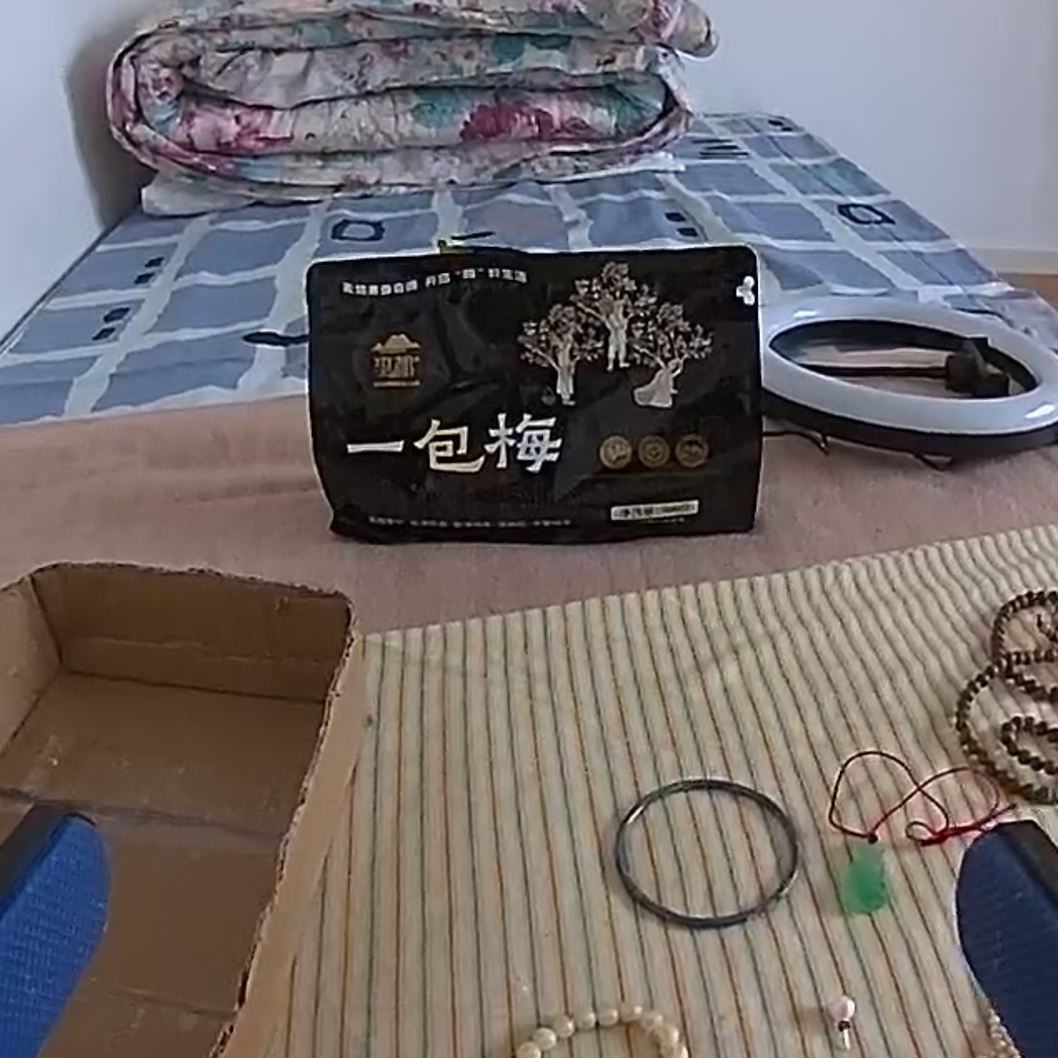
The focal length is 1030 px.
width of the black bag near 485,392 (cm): 15.1
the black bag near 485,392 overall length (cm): 23.5
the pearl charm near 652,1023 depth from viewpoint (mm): 309
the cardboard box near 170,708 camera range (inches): 17.2
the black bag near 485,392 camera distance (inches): 21.1
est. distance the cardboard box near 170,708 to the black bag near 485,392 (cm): 22.8
